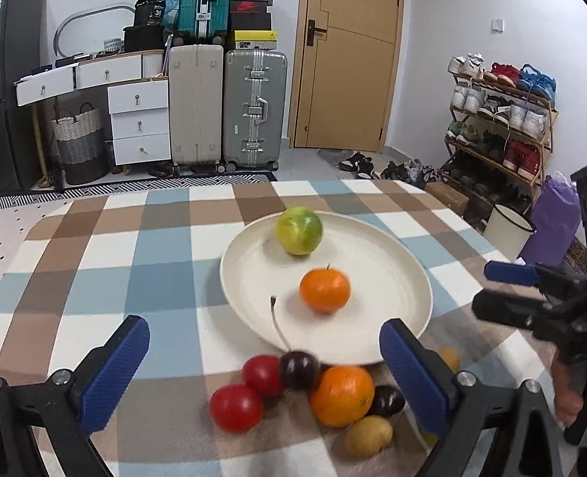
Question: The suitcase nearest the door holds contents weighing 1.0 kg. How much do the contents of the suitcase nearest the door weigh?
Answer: 1.0 kg

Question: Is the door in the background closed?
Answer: Yes, it is closed.

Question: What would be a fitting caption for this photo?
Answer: A robot gripper reaches toward colourful fruit on and around a white dish on a striped tablecloth.

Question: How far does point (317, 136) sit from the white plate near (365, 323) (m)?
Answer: 2.539

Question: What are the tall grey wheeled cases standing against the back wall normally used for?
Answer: Carrying belongings when travelling

